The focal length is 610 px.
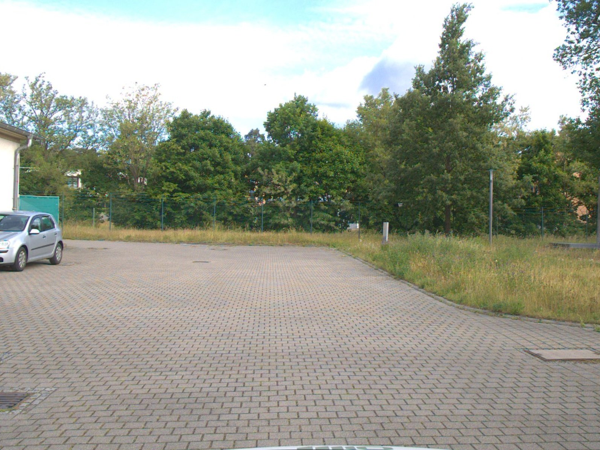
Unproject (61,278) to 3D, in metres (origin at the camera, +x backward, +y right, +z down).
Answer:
(-13.84, -5.40, 1.14)

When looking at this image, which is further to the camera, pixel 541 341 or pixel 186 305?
pixel 186 305

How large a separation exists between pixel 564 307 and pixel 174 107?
44.5 metres

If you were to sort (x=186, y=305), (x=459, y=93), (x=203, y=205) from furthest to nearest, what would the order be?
(x=203, y=205), (x=459, y=93), (x=186, y=305)

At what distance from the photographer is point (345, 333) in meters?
8.20

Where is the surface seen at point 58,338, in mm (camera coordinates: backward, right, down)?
(-7872, -3109, 1392)

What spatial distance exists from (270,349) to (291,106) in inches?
1752

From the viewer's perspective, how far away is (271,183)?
49.9m

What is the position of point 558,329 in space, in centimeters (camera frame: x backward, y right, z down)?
(-838, 360, 139)

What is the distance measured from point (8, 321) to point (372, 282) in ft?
25.8

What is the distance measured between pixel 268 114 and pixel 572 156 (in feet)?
111

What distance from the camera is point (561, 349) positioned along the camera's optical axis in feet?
23.5

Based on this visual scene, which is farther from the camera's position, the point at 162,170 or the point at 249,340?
the point at 162,170

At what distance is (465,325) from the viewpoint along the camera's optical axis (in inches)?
344

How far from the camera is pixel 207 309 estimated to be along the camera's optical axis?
10.1 meters

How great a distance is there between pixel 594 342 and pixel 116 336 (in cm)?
614

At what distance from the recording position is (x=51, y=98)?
48272 mm

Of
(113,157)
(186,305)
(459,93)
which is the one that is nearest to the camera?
(186,305)

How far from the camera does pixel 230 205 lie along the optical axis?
4966cm

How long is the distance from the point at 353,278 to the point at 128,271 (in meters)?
5.99

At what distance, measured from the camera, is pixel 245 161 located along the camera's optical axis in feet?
174

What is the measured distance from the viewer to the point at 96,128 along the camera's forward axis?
5303 cm

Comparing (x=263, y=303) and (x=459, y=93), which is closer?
(x=263, y=303)
